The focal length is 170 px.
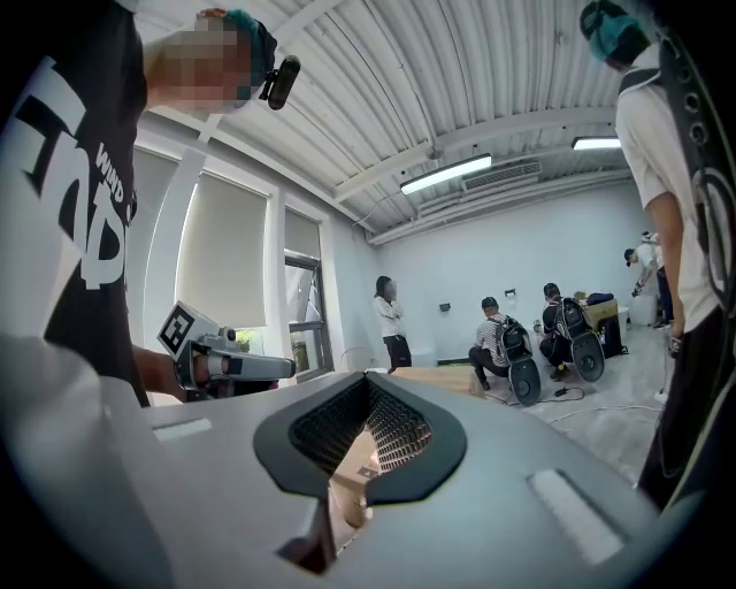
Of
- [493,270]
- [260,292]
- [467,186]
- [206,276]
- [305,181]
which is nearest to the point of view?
[206,276]

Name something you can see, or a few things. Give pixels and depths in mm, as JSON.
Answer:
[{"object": "brown cardboard box", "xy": [443, 376], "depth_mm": 885}]

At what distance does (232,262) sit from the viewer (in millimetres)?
1264

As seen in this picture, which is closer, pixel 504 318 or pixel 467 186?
pixel 504 318

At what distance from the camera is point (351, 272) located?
2532mm

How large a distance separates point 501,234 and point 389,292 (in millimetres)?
2213

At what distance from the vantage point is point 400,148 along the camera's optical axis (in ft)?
5.475

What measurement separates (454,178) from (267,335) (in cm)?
315.8

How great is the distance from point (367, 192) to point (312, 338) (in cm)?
222.3

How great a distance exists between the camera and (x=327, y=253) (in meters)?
2.277

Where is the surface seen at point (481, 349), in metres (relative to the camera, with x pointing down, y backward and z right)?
(0.663, -1.640, 1.218)

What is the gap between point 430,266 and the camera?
299.5cm

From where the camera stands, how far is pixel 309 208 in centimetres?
205.8

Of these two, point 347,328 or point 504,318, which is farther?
point 347,328

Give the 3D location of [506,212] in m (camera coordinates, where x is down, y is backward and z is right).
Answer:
(-1.291, -2.369, 2.342)

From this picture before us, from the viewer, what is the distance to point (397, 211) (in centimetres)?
292.8

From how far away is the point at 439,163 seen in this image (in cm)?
179.8

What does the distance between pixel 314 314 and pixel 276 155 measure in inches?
74.63
